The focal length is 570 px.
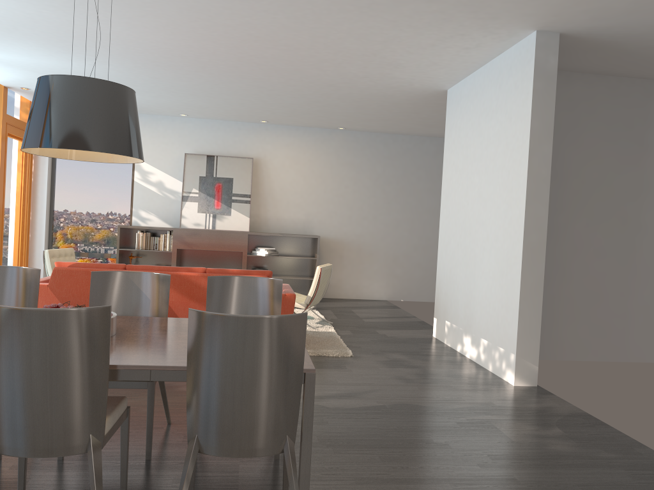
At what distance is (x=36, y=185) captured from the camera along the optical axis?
9.72 m

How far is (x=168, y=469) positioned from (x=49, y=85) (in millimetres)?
1999

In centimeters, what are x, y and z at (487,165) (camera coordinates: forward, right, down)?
(585, 166, -77)

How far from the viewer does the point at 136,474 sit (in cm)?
289

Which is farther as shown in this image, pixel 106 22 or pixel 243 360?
pixel 106 22

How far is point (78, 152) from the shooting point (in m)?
3.06

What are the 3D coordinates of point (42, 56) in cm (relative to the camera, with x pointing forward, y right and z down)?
(668, -336, -217)

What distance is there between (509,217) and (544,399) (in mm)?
1642

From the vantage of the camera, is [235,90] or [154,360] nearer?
[154,360]

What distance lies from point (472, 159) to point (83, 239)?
7094mm

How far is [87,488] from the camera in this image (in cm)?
272

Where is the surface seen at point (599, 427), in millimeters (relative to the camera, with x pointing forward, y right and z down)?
(4024, 1935, 1335)

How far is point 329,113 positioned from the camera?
29.9ft

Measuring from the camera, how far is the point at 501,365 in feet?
17.4

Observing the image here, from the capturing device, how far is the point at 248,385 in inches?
85.9

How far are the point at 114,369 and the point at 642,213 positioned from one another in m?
5.97

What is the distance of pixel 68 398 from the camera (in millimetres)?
2124

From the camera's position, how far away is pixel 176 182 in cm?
1016

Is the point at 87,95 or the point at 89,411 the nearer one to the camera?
the point at 89,411

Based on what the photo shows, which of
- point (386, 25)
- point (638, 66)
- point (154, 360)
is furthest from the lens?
point (638, 66)

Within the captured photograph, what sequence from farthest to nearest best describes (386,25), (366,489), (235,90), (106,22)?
(235,90), (106,22), (386,25), (366,489)

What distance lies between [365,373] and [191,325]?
10.5 feet

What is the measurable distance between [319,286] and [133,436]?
386 cm
